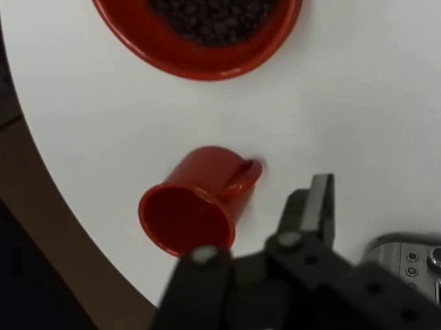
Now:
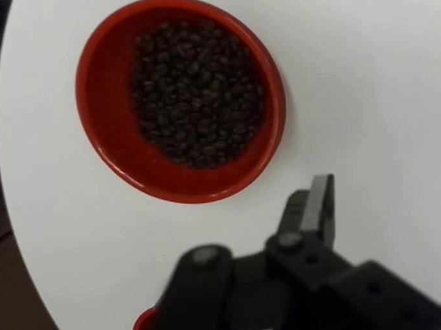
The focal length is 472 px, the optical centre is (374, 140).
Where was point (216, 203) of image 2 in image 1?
[226, 83]
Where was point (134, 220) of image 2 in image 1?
[142, 100]
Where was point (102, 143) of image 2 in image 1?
[108, 10]
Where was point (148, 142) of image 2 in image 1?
[157, 14]
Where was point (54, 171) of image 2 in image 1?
[59, 42]
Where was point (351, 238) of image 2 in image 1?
[361, 135]
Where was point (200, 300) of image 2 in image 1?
on the gripper
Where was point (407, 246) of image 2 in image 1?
[417, 147]
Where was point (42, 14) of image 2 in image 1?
out of view
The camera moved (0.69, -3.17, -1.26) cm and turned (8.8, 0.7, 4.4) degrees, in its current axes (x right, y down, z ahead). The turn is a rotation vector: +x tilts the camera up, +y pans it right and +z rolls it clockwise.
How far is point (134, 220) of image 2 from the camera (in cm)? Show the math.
Same point in image 1: (142, 100)
Lens distortion: small
Corrected for the turn = (142, 100) rotated by (-8.8, -0.7, -4.4) degrees = (135, 191)
Parallax in y = 191 − 220 = -29 px
Pixels from centre = 191 − 140 = 51 px
Depth = (focal length × move down − pixels from centre × move ahead) / parallax = (472 × (-3.17) − 51 × (-1.26)) / (-29) = (-1496.24 − (-64.26)) / (-29) = -1431.98 / (-29) = 49.4 cm
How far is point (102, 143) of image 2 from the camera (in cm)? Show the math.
Same point in image 1: (108, 10)
Lens distortion: small
Corrected for the turn = (108, 10) rotated by (-8.8, -0.7, -4.4) degrees = (101, 105)
Parallax in y = 105 − 143 = -38 px
Pixels from centre = 105 − 140 = -35 px
Depth = (focal length × move down − pixels from centre × move ahead) / parallax = (472 × (-3.17) − (-35) × (-1.26)) / (-38) = (-1496.24 − 44.1) / (-38) = -1540.34 / (-38) = 40.5 cm
